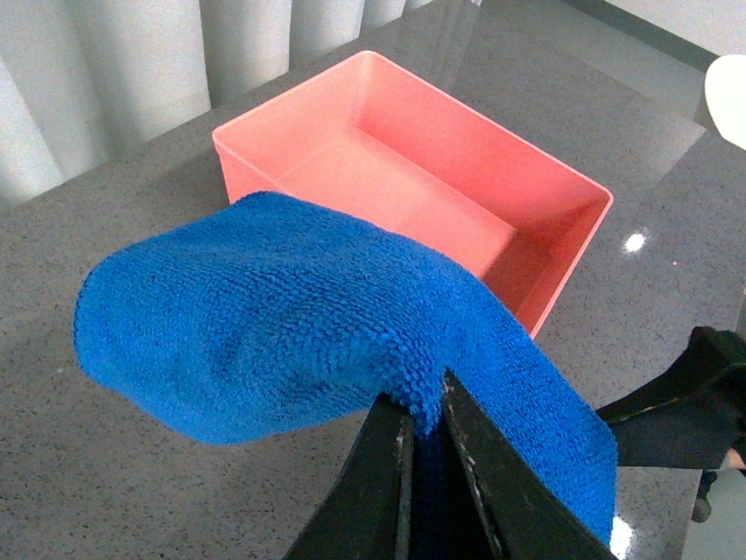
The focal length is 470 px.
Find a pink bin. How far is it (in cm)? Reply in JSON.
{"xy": [364, 140], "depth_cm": 60.5}
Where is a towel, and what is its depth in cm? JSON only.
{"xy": [254, 321], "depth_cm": 11.3}
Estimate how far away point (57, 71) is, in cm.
41.2
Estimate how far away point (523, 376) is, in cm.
13.6
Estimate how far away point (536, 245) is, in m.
0.555
